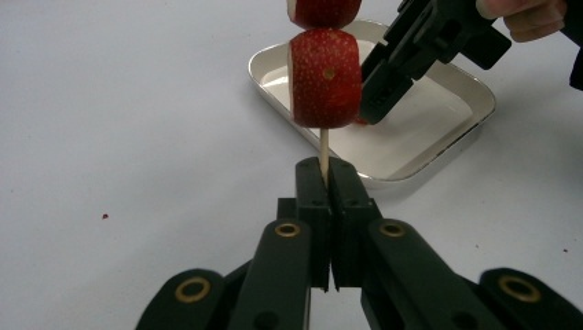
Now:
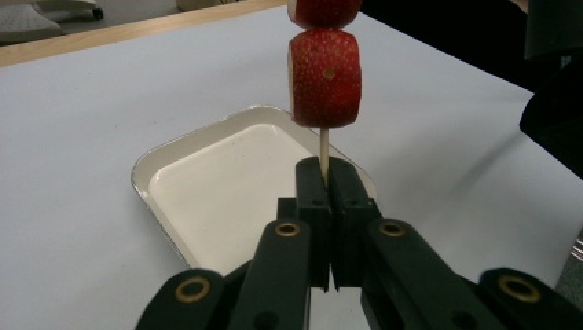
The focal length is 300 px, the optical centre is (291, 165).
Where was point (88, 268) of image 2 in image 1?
[219, 152]
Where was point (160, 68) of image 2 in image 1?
out of view
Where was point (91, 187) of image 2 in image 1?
[203, 87]
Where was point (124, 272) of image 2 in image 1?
[253, 158]
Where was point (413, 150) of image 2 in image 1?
[516, 70]
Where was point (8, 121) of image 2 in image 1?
[111, 29]
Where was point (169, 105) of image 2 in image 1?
[259, 21]
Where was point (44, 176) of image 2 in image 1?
[156, 76]
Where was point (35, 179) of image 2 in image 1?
[148, 78]
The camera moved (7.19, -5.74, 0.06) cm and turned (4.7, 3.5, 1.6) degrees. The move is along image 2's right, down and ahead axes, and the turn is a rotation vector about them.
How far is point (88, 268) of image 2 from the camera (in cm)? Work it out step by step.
In image 1: (219, 152)
Lens distortion: small
With the camera's turn undone = (219, 152) rotated by (-4.7, -3.5, -1.6) degrees = (199, 179)
Shift in x = 199 - 88 = 111 px
Pixels from centre = 199 - 291 = -92 px
Depth = (focal length * move right - pixels from centre * move ahead) / shift = (300 * 7.19 - (-92) * 0.06) / 111 = (2157 - (-5.52)) / 111 = 2162.52 / 111 = 19.5 cm
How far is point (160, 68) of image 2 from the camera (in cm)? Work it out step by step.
In image 1: out of view, so can't triangulate
Depth: about 35.4 cm
